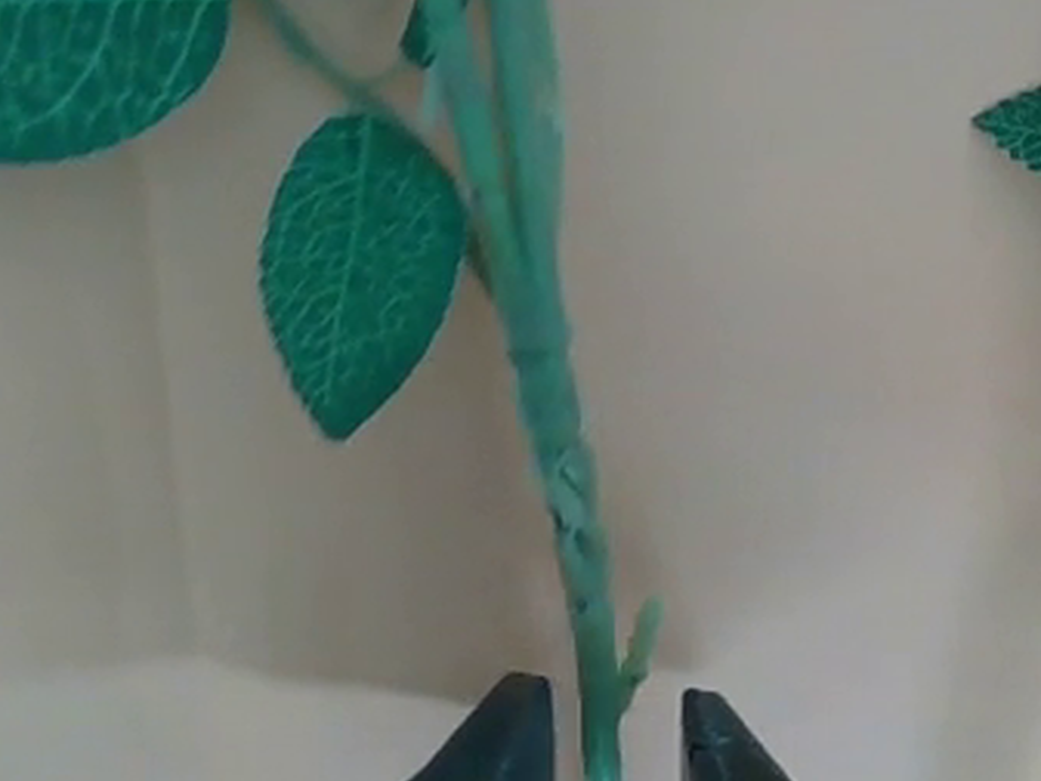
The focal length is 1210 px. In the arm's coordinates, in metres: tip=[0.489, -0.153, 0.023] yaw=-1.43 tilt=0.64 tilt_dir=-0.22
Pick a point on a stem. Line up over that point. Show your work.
Stem: at (514, 174)
Going straight down, the gripper lands at: (602, 689)
Error right in the picture ≈ -0.011 m
Error up in the picture ≈ 0.062 m
Picture right, in the arm's axes = (cos(yaw), sin(yaw)) = (cos(-1.43), sin(-1.43)) = (0.140, -0.990)
Picture up, in the arm's axes = (-sin(yaw), cos(yaw)) = (0.990, 0.140)
Move = error right × picture right + error up × picture up = -0.011 × (0.140, -0.990) + 0.062 × (0.990, 0.140) = (0.060, 0.020) m
New position = tip + move = (0.489, -0.153) + (0.060, 0.020) = (0.549, -0.133) m
Length of the move = √(0.060² + 0.020²) = 0.063 m
Lined up before the move (within 0.02 m)? 0.063 ≥ 0.02, so no
